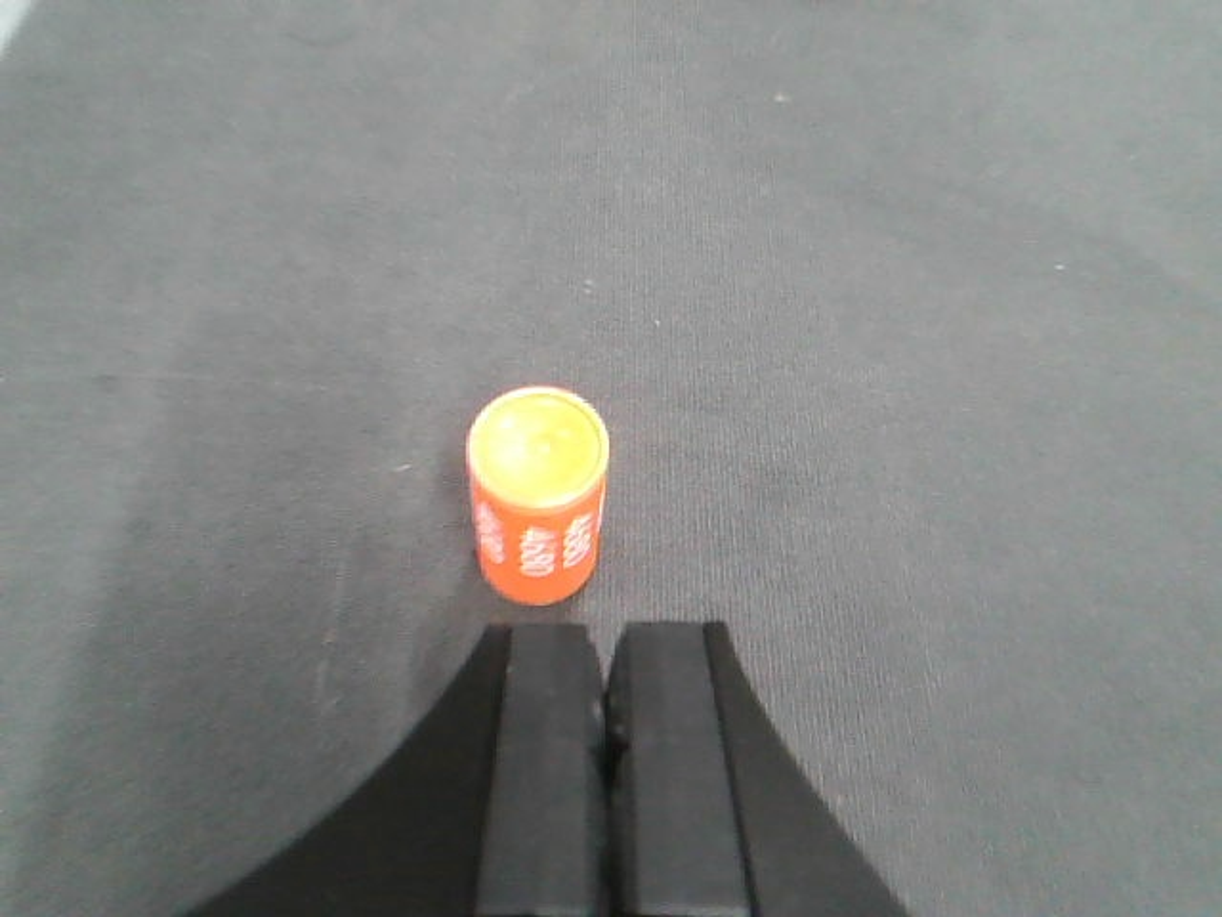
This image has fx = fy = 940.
Question: Quick check: width of the cylindrical capacitor seen at [537, 495] in cm?
Answer: About 4.4 cm

Question: Which object lies further away from the lens, the cylindrical capacitor seen at [537, 495] or the dark grey mat seen at [917, 287]?
Answer: The dark grey mat

